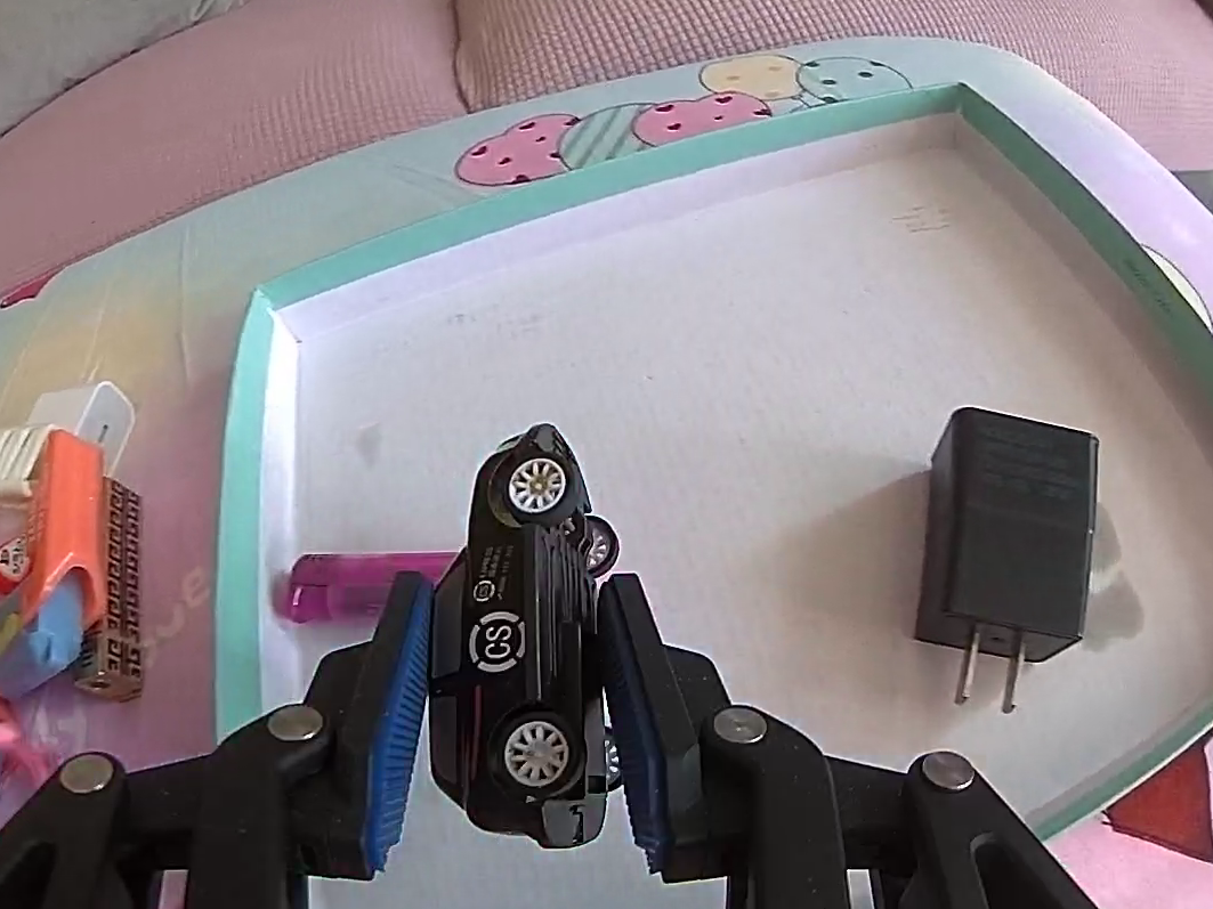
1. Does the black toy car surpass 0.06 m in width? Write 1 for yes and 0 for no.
0
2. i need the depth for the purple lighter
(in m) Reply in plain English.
0.180 m.
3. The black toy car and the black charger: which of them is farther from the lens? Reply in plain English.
The black charger is the farther one.
